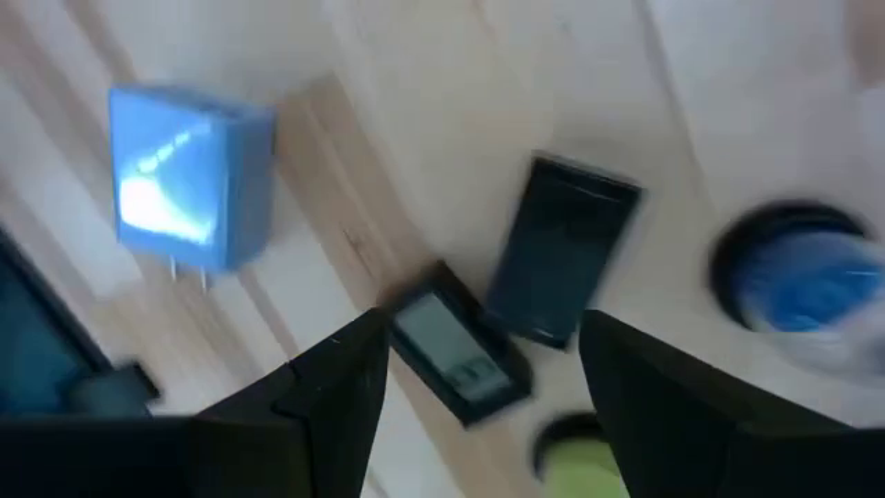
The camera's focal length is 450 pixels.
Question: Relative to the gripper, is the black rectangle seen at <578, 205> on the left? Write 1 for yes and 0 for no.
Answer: 0

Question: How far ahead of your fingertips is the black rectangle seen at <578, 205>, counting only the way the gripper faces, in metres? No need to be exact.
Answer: 0.03 metres

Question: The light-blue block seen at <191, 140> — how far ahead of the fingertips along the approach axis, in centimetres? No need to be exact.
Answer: 4 centimetres

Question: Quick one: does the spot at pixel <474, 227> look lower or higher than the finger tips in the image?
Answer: Higher

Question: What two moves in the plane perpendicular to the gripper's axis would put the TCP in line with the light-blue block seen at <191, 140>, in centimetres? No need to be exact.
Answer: Left by 9 centimetres, up by 4 centimetres

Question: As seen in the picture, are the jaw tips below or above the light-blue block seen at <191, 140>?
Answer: Below

